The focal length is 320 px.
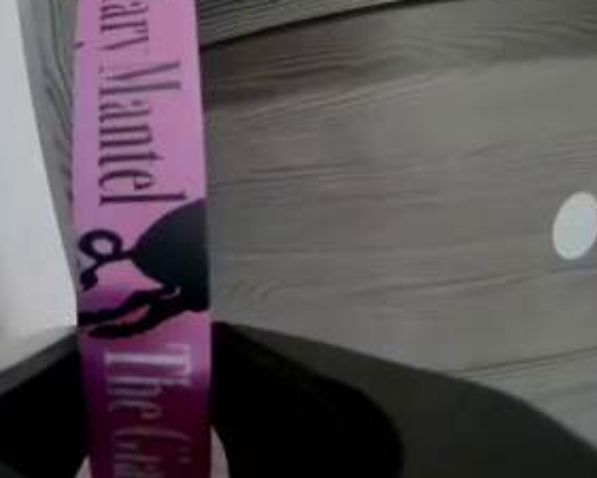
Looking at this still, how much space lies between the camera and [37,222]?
0.286 m

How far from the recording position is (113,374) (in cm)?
7.1

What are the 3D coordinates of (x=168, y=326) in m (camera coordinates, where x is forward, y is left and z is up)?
(0.073, 0.029, -0.022)

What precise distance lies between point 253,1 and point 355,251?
0.631 ft

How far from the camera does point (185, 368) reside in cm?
7.7

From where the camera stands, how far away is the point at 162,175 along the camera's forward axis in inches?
2.71

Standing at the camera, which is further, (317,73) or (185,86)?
(317,73)

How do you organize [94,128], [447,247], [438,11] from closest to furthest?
[94,128] < [438,11] < [447,247]

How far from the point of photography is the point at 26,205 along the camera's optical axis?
0.917ft

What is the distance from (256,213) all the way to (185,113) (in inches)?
7.25

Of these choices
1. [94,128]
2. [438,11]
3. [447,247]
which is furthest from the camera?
[447,247]

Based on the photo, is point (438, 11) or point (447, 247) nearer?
point (438, 11)

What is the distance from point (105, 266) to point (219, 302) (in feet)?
0.744

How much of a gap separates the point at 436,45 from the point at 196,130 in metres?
0.201

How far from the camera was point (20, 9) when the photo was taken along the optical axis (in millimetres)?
85

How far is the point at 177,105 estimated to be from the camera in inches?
2.69

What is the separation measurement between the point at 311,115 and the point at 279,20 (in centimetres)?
6.9

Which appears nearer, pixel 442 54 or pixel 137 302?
pixel 137 302

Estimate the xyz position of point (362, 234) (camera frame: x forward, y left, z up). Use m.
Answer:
(0.252, -0.046, 0.003)

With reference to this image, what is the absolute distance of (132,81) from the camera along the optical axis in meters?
0.063

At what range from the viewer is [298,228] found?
0.255m

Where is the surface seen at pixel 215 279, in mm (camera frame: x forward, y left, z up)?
(279, 69, -36)

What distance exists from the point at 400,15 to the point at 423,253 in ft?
0.534
